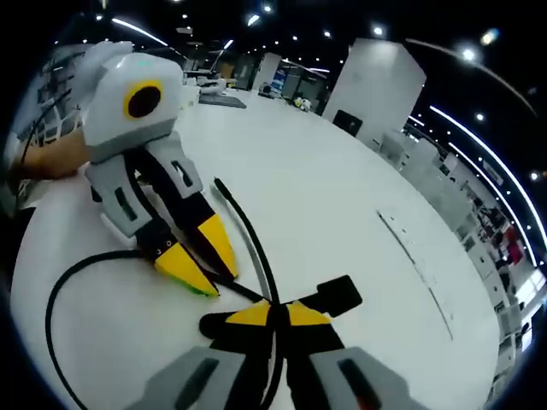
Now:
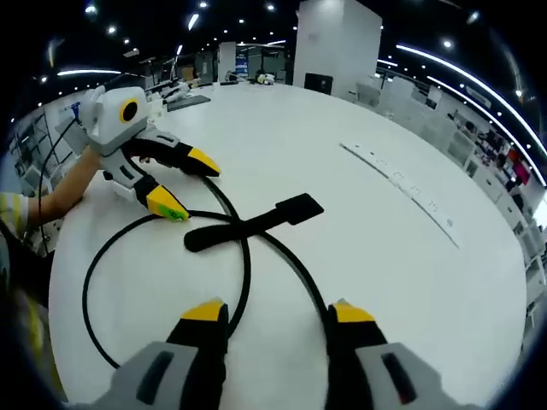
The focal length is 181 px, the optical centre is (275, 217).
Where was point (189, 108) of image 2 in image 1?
[220, 108]
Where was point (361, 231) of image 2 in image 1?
[389, 329]
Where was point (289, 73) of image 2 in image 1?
[322, 103]
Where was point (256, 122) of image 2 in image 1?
[295, 155]
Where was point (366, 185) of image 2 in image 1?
[397, 272]
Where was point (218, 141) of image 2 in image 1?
[252, 165]
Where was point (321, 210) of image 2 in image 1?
[360, 301]
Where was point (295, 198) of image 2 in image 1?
[336, 281]
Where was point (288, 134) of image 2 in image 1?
[328, 183]
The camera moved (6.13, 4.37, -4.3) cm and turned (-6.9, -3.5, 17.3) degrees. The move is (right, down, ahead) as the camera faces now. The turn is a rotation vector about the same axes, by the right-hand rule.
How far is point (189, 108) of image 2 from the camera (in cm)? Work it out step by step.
Match in image 1: (220, 108)
Lens distortion: too large to triangulate
Depth by eye ≈ 55.1 cm
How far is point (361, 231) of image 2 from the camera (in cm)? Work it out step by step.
Match in image 1: (389, 329)
Lens distortion: too large to triangulate
Depth by eye ≈ 17.8 cm
